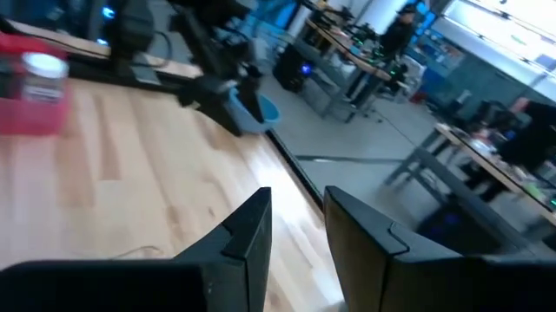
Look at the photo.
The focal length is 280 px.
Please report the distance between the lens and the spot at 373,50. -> 357.1 centimeters
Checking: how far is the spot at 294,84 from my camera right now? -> 376.1 centimeters
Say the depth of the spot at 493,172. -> 233.4 centimeters
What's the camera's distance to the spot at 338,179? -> 267.6 centimeters
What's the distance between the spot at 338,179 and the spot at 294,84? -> 163.2 centimeters
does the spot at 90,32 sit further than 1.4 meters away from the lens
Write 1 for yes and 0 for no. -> 0
